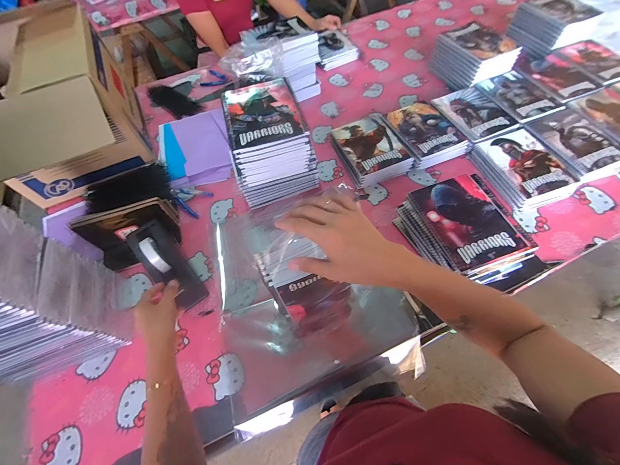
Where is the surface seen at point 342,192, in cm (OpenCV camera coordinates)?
(8.6, -10.6, 75.1)

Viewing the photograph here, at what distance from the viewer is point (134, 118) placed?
33.02 inches

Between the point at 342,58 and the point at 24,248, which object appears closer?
the point at 24,248

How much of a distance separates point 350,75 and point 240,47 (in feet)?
1.564

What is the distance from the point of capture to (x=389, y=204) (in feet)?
2.417

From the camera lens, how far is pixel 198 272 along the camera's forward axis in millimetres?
684

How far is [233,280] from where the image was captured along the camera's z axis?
0.662 meters

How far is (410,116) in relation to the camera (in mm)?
837

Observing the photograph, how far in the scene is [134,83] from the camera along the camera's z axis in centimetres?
198.6

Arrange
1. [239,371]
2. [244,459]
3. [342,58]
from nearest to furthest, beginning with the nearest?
[239,371] → [342,58] → [244,459]

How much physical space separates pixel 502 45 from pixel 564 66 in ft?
0.850

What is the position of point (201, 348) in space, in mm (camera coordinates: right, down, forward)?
(-231, 247, 595)

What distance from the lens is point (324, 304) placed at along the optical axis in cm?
62.8

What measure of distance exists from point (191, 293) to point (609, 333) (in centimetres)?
201.1

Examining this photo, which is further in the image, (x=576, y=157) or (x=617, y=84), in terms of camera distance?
(x=617, y=84)

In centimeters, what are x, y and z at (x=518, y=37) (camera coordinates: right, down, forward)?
(76.9, -71.8, 103.1)

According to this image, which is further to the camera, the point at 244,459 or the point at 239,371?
the point at 244,459

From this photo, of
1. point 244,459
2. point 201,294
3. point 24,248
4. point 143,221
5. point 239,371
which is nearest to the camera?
point 24,248

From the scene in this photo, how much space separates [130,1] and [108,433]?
2176mm

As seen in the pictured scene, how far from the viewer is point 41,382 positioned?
1.897ft

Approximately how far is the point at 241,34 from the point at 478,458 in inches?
43.88

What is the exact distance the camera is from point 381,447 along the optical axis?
10.33 inches

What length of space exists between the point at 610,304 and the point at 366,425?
1889 mm
